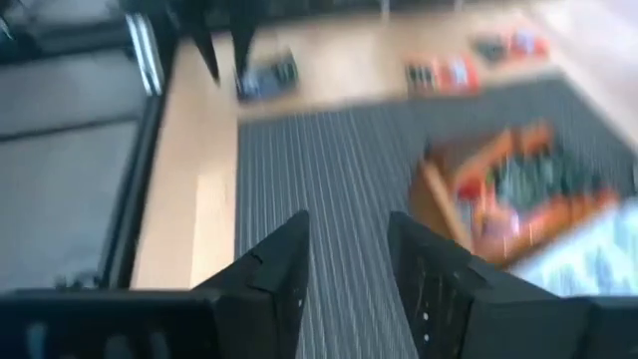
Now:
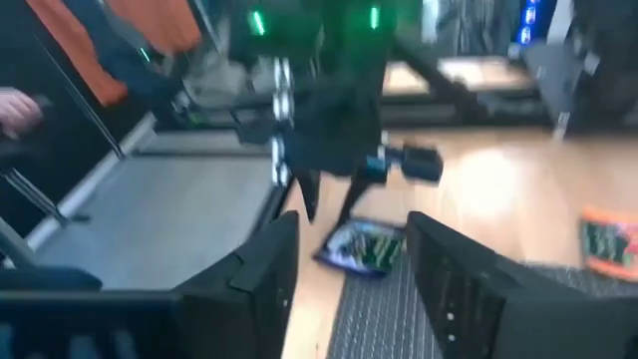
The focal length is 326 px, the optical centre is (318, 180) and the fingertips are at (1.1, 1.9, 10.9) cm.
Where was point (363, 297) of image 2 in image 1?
[270, 136]
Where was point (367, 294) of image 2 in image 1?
[273, 132]
